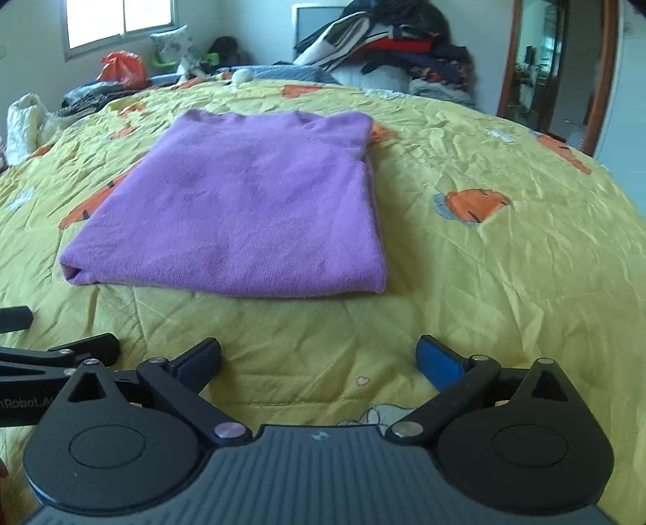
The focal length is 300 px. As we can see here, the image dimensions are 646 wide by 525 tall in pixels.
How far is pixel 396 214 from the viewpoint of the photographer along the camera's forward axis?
222mm

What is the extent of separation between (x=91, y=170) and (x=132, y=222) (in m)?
0.255

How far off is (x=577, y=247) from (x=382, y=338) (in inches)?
8.65

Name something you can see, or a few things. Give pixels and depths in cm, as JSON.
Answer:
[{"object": "folded purple knit sweater", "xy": [250, 206], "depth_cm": 19.9}]

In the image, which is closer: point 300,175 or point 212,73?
point 300,175

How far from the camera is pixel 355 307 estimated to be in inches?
6.31

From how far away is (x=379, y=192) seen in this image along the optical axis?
0.811ft

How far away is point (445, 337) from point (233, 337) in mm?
109

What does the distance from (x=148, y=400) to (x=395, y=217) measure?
0.645ft

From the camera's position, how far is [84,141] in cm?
41.6

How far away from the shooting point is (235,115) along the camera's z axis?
362 mm

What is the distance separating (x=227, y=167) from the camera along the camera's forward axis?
8.92 inches

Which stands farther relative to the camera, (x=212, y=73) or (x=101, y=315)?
(x=212, y=73)

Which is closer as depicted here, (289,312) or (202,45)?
(289,312)

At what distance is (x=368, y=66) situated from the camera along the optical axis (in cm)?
155.5

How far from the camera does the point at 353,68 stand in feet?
5.180

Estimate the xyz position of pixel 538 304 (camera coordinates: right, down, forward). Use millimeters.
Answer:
(141, 22, 157)

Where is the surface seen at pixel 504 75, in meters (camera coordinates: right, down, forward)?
(1.322, -1.401, 1.514)
